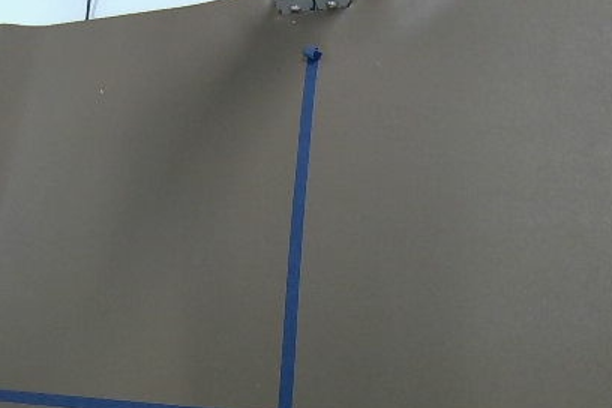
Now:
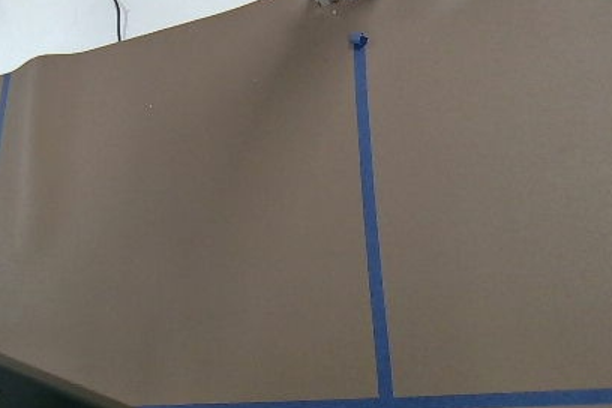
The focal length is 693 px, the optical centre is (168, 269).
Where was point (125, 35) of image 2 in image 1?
[93, 13]
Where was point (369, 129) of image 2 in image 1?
[309, 146]
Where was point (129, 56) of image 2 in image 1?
[90, 37]
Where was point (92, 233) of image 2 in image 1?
[26, 213]
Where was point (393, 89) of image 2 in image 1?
[339, 108]
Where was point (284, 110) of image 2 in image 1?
[231, 114]
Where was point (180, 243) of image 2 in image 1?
[110, 235]
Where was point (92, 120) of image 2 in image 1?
[42, 98]
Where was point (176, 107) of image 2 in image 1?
[126, 96]
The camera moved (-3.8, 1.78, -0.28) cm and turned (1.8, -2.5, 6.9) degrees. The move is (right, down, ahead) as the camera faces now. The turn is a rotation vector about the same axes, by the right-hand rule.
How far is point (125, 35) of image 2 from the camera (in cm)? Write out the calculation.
Match in image 1: (93, 13)
Lens distortion: small
Without the rotation = (93, 13) rotated by (-1.8, 2.5, -6.9) degrees = (96, 47)
Parallax in x = 96 - 125 = -29 px
Pixels from centre = 96 - 168 = -72 px
Depth = (focal length * move right - pixels from centre * move ahead) / parallax = (693 * (-3.8) - (-72) * (-0.28)) / (-29) = (-2633.4 - 20.16) / (-29) = -2653.56 / (-29) = 91.5 cm
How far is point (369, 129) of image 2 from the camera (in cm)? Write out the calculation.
Match in image 1: (309, 146)
Lens distortion: small
Without the rotation = (309, 146) rotated by (-1.8, 2.5, -6.9) degrees = (325, 149)
Parallax in x = 325 - 369 = -44 px
Pixels from centre = 325 - 168 = 157 px
Depth = (focal length * move right - pixels from centre * move ahead) / parallax = (693 * (-3.8) - 157 * (-0.28)) / (-44) = (-2633.4 - (-43.96)) / (-44) = -2589.44 / (-44) = 58.9 cm
